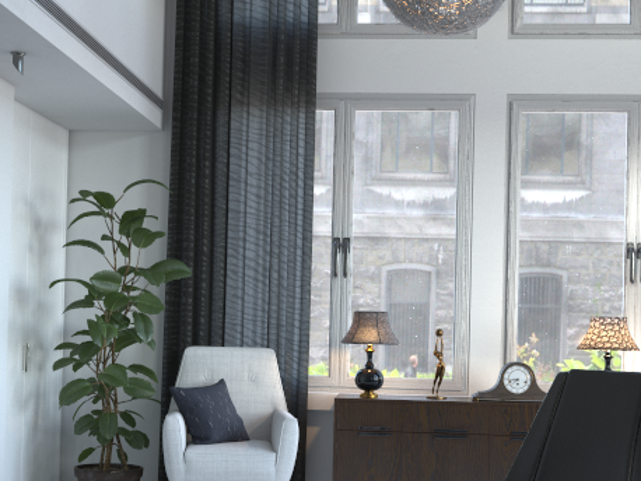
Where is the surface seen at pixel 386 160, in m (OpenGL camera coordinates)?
(0.33, 0.39, -6.16)

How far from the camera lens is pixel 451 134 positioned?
6.14m

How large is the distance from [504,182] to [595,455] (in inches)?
99.9

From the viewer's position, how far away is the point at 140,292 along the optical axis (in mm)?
5588

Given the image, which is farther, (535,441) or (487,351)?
(487,351)

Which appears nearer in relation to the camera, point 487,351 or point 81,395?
point 81,395

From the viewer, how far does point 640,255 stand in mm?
5959

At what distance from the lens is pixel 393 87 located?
6.16 meters

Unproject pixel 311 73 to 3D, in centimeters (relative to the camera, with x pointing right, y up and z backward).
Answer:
(-5, 81, -606)

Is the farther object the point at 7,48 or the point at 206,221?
the point at 206,221

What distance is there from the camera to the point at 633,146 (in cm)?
605

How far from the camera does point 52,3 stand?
4330 mm

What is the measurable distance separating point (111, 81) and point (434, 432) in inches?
88.7

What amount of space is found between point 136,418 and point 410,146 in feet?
6.31

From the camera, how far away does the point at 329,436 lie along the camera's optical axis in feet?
19.9

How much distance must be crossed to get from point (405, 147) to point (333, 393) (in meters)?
1.26

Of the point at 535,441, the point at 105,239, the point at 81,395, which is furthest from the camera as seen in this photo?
the point at 105,239

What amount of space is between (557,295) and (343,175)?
120cm

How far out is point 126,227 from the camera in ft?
18.3

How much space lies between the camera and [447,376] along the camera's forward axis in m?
6.06

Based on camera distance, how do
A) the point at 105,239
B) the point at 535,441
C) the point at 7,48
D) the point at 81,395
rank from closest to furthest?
1. the point at 535,441
2. the point at 7,48
3. the point at 81,395
4. the point at 105,239

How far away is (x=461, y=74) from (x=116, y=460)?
101 inches

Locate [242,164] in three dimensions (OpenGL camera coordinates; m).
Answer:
(-0.38, 0.37, -6.08)
